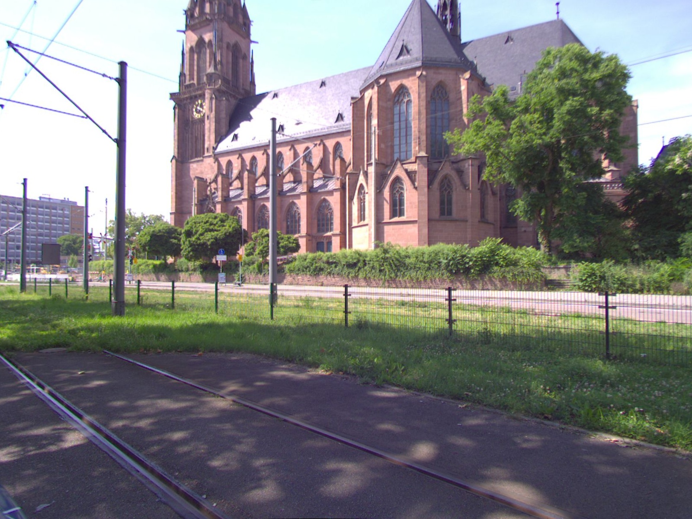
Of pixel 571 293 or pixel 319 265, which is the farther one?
pixel 319 265

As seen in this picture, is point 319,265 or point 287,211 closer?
point 319,265

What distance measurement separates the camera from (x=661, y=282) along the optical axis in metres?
25.9

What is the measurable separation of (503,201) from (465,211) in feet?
29.4

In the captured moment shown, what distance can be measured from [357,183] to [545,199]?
18.7 metres

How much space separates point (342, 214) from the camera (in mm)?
55774

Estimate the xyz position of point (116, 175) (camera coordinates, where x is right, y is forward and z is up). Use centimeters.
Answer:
(-676, 1230, 241)

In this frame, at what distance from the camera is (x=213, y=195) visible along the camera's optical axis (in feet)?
230

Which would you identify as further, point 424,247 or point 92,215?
point 424,247

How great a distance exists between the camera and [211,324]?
10249 millimetres

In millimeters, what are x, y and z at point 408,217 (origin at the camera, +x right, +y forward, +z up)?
(5816, 40948, 3870)

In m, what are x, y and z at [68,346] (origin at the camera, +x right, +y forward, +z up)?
(-5.49, 8.19, -1.66)

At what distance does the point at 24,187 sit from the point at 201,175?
49093mm

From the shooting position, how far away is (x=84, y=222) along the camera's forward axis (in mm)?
29139

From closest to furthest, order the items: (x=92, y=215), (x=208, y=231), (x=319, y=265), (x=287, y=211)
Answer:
1. (x=92, y=215)
2. (x=319, y=265)
3. (x=208, y=231)
4. (x=287, y=211)

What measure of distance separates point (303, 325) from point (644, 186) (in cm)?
3280

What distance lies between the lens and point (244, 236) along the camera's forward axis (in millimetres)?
49768

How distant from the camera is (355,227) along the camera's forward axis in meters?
45.3

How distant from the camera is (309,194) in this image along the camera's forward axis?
57.9 m

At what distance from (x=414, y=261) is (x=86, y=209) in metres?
24.1

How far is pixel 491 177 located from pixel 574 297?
13.9 metres

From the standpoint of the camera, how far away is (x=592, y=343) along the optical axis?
8.48 m

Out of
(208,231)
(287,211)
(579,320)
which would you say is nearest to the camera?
(579,320)
